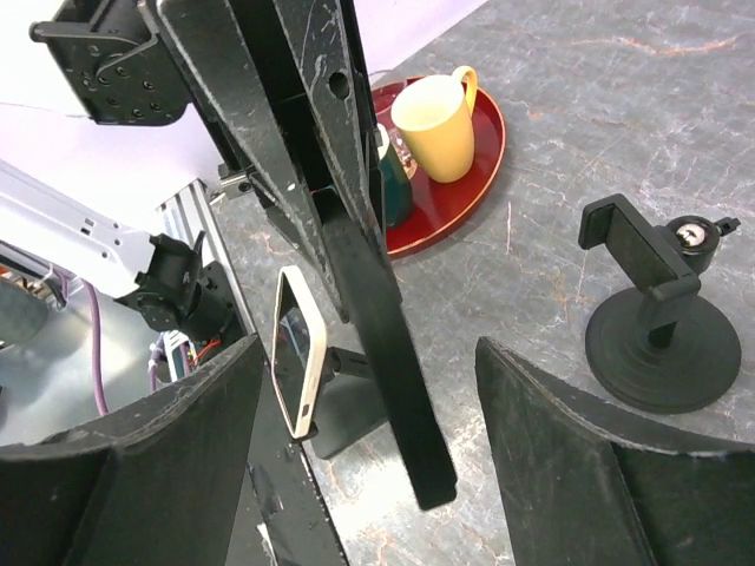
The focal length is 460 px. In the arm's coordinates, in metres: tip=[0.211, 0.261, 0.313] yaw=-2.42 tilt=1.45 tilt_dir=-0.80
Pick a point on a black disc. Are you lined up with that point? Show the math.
Black disc: at (680, 377)
Going straight down, the gripper lands at: (505, 488)
Error right in the image ≈ 0.150 m
Error up in the image ≈ 0.068 m
Image right, in the arm's axes = (cos(yaw), sin(yaw)) = (cos(-2.42), sin(-2.42)) = (-0.751, -0.661)
Image up, in the arm's axes = (-sin(yaw), cos(yaw)) = (0.661, -0.751)
Move = error right × image right + error up × image up = 0.150 × (-0.751, -0.661) + 0.068 × (0.661, -0.751) = (-0.068, -0.150) m
Goal = tip + move = (0.211, 0.261) + (-0.068, -0.150) = (0.143, 0.111) m
Length of the move = √((-0.068)² + (-0.150)²) = 0.165 m
Lined up (within 0.02 m)? 0.165 ≥ 0.02, so no
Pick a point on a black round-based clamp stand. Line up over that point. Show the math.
Black round-based clamp stand: at (664, 350)
Going straight down, the gripper lands at: (505, 488)
Error right in the image ≈ 0.147 m
Error up in the image ≈ 0.091 m
Image right, in the arm's axes = (cos(yaw), sin(yaw)) = (cos(-2.42), sin(-2.42)) = (-0.751, -0.661)
Image up, in the arm's axes = (-sin(yaw), cos(yaw)) = (0.661, -0.751)
Move = error right × image right + error up × image up = 0.147 × (-0.751, -0.661) + 0.091 × (0.661, -0.751) = (-0.050, -0.166) m
Goal = tip + move = (0.211, 0.261) + (-0.050, -0.166) = (0.161, 0.095) m
Length of the move = √((-0.050)² + (-0.166)²) = 0.173 m
Lined up before the move (within 0.02 m)? 0.173 ≥ 0.02, so no
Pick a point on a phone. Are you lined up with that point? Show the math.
Phone: at (300, 333)
Going straight down, the gripper lands at: (505, 488)
Error right in the image ≈ -0.104 m
Error up in the image ≈ 0.086 m
Image right, in the arm's axes = (cos(yaw), sin(yaw)) = (cos(-2.42), sin(-2.42)) = (-0.751, -0.661)
Image up, in the arm's axes = (-sin(yaw), cos(yaw)) = (0.661, -0.751)
Move = error right × image right + error up × image up = -0.104 × (-0.751, -0.661) + 0.086 × (0.661, -0.751) = (0.135, 0.004) m
Goal = tip + move = (0.211, 0.261) + (0.135, 0.004) = (0.346, 0.265) m
Length of the move = √(0.135² + 0.004²) = 0.135 m
Lined up (within 0.02 m)? 0.135 ≥ 0.02, so no
